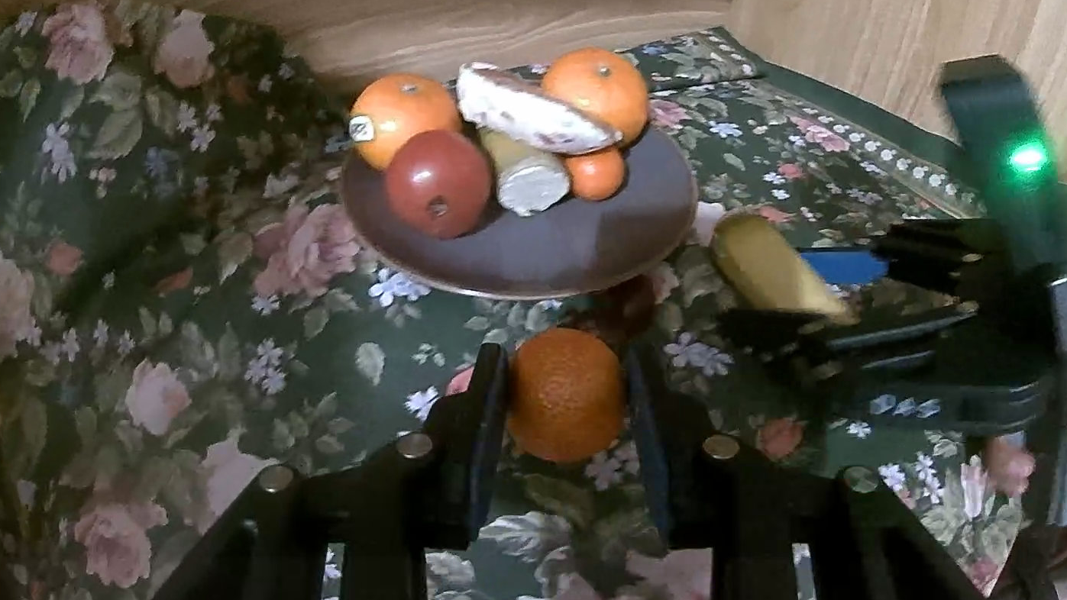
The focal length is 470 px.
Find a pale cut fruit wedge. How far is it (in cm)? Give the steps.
Location: (494, 98)
Endpoints: (524, 142), (544, 93)
Apparent size = sqrt((544 - 524)^2 + (142 - 93)^2) = 53 px
Actual size: about 2.5 cm
Depth = focal length * actual size / apparent size = 470 * 2.5 / 53 = 22.2 cm
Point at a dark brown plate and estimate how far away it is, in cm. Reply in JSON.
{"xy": [579, 246], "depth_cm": 23.0}
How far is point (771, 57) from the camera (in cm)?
44.8
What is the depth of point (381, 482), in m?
0.07
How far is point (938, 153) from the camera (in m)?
0.32
